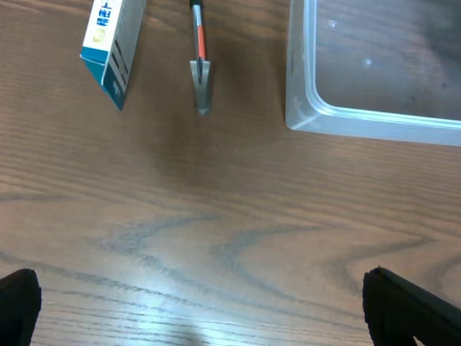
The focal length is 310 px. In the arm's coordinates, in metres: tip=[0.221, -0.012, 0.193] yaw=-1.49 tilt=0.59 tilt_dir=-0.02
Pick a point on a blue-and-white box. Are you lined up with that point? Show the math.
Blue-and-white box: pixel (115, 18)
Where the gripper would land: (194, 236)
Error right in the picture: about -0.065 m
Error up in the picture: about 0.170 m
Picture right, in the arm's axes = (cos(yaw), sin(yaw)) = (cos(-1.49), sin(-1.49)) = (0.081, -0.997)
Picture up, in the arm's axes = (-sin(yaw), cos(yaw)) = (0.997, 0.081)
Move = error right * picture right + error up * picture up = -0.065 * (0.081, -0.997) + 0.170 * (0.997, 0.081) = (0.164, 0.079) m
Target = tip + move = (0.221, -0.012) + (0.164, 0.079) = (0.385, 0.067) m
Length of the move = sqrt(0.164^2 + 0.079^2) = 0.182 m
Lined up (within 0.02 m)? 0.182 >= 0.02, so no
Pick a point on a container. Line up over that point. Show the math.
Container: pixel (388, 63)
Where the gripper would land: (194, 236)
Error right in the picture: about 0.203 m
Error up in the picture: about 0.180 m
Picture right, in the arm's axes = (cos(yaw), sin(yaw)) = (cos(-1.49), sin(-1.49)) = (0.081, -0.997)
Picture up, in the arm's axes = (-sin(yaw), cos(yaw)) = (0.997, 0.081)
Move = error right * picture right + error up * picture up = 0.203 * (0.081, -0.997) + 0.180 * (0.997, 0.081) = (0.196, -0.188) m
Target = tip + move = (0.221, -0.012) + (0.196, -0.188) = (0.417, -0.200) m
Length of the move = sqrt(0.196^2 + (-0.188)^2) = 0.272 m
Lined up already (within 0.02 m)? 0.272 >= 0.02, so no
